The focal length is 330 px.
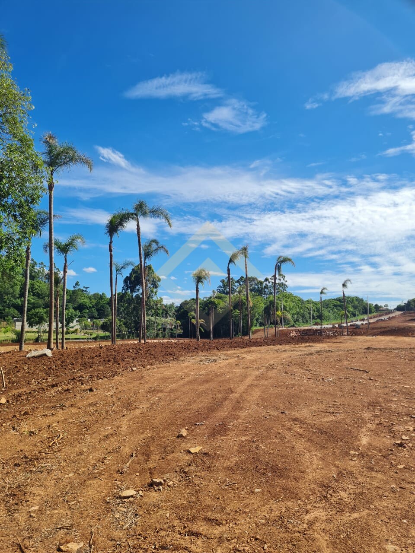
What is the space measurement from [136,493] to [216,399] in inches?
147

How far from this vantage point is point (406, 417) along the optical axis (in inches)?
235

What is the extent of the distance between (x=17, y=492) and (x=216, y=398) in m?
4.35

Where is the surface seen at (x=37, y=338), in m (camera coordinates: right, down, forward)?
(-16.31, 6.01, 31.91)

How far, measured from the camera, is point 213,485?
4023 millimetres

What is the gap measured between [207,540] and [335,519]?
1.31 meters

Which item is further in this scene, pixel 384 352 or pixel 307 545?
pixel 384 352

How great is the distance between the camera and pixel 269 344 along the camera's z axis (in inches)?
935

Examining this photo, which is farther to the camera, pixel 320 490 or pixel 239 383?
pixel 239 383

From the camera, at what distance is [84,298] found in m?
73.9

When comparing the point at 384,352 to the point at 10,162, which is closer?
the point at 10,162

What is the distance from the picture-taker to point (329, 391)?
802cm

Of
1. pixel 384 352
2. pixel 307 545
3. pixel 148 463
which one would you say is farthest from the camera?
pixel 384 352

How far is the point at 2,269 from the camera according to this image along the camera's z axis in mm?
10367

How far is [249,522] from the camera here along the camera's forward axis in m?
3.36

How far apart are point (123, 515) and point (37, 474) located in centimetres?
173

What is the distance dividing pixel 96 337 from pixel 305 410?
136ft

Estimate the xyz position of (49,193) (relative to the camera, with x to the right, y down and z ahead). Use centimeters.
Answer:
(-719, -377, 1511)

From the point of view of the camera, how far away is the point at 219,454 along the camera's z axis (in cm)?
477

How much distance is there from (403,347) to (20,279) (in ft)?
73.7

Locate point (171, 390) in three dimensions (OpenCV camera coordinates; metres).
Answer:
(-0.91, 2.90, 8.45)

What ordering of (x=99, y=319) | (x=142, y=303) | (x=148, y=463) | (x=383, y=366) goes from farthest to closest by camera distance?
(x=99, y=319), (x=142, y=303), (x=383, y=366), (x=148, y=463)

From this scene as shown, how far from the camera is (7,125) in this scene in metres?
9.31
